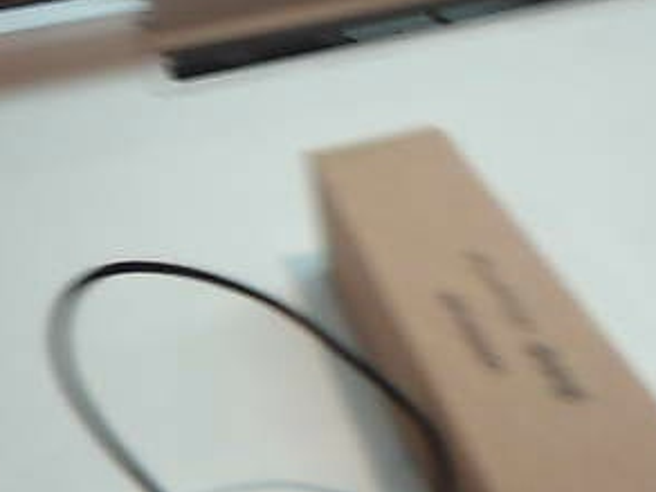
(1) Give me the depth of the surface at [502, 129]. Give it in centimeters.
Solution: 61.3
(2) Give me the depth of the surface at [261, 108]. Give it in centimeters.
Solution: 66.0
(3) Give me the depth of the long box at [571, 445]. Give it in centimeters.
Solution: 30.9
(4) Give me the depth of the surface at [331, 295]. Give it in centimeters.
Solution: 48.8
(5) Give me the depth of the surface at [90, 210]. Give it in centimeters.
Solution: 57.2
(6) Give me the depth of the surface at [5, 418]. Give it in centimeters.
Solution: 43.5
